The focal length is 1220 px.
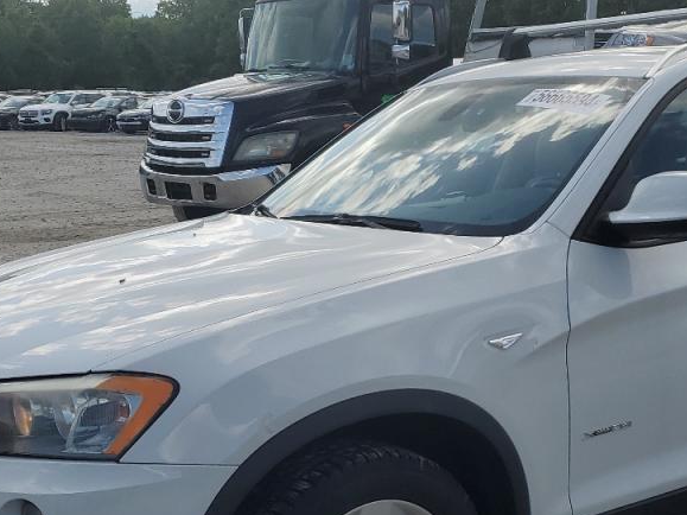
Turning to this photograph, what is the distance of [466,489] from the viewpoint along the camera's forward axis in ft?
10.7

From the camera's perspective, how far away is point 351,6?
12.9 metres

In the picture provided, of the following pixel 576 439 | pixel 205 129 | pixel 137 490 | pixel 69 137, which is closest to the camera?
pixel 137 490

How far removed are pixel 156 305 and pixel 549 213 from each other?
1.12m

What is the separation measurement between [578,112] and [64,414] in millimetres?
1862

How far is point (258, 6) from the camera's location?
1412 cm

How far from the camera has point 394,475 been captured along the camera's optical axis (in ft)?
9.58

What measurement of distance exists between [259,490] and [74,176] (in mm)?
22180

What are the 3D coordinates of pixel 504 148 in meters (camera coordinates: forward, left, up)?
(3.83, -0.51, 0.34)

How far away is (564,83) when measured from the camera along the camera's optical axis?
4.00 meters

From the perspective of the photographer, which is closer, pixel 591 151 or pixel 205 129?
pixel 591 151

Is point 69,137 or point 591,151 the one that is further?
point 69,137

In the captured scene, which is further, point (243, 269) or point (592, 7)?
point (592, 7)

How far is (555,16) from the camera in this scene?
6725 cm

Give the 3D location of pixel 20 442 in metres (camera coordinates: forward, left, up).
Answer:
(2.80, 0.72, -0.41)

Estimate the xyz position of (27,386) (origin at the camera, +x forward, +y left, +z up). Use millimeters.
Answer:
(2826, 704, -292)

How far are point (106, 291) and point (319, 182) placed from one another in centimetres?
126

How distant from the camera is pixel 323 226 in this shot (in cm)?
389

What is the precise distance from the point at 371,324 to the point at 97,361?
0.64m

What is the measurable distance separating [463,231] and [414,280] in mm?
415

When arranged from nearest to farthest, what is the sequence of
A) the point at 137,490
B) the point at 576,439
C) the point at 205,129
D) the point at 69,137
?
the point at 137,490
the point at 576,439
the point at 205,129
the point at 69,137

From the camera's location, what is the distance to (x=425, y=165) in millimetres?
4014

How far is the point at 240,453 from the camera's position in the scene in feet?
8.98
